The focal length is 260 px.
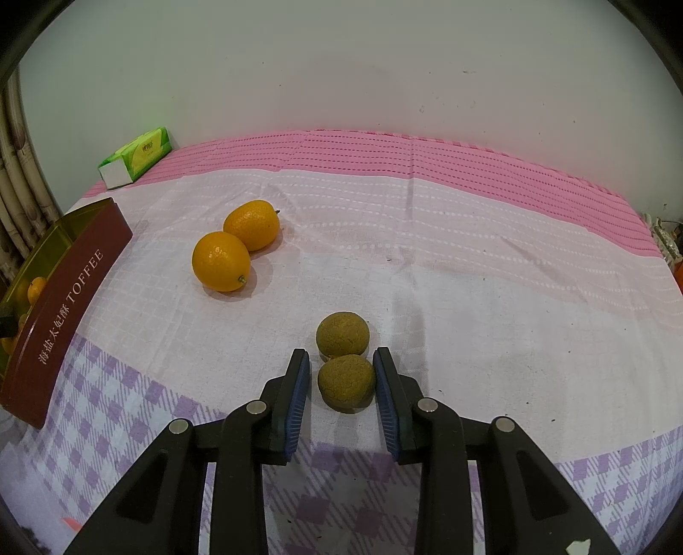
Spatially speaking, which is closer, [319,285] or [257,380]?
[257,380]

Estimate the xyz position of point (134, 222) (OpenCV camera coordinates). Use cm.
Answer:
(-24.1, -7.9, 23.2)

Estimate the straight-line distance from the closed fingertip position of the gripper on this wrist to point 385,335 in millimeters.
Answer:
26

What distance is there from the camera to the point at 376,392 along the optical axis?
0.11 meters

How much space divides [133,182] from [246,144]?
0.22m

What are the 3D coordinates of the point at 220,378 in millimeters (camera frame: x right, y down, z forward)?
(-62, 46, 121)

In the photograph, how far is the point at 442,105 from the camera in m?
0.28

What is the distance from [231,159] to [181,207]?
11.7cm

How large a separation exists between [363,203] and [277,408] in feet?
0.59

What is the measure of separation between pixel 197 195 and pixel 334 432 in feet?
0.89

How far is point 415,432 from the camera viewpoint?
0.229 ft

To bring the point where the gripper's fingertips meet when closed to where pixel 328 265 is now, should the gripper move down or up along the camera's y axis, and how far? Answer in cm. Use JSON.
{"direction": "up", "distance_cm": 5.2}

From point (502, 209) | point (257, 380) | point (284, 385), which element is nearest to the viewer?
point (284, 385)

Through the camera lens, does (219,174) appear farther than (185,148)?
No

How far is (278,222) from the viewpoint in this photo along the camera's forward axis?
0.18 m

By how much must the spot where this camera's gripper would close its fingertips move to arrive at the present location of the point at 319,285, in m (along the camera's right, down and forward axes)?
(-0.014, -0.039, 0.029)

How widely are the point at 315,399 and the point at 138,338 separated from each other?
0.414 feet

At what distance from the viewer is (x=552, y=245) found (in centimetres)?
18.0

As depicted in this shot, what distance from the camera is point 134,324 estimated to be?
0.467 ft

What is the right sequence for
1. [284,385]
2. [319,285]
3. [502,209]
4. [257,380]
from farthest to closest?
[502,209], [319,285], [257,380], [284,385]

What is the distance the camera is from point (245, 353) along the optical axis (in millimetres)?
131

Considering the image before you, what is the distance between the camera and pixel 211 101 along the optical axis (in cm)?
32.7

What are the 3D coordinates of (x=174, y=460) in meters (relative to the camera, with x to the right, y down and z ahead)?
(-0.045, 0.046, 0.049)

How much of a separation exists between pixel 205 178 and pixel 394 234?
24.2 cm

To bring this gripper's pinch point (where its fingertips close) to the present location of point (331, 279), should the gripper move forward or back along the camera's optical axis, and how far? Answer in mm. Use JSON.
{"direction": "forward", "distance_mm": 31}

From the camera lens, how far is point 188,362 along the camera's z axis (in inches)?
4.98

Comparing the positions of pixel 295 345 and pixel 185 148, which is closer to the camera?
pixel 295 345
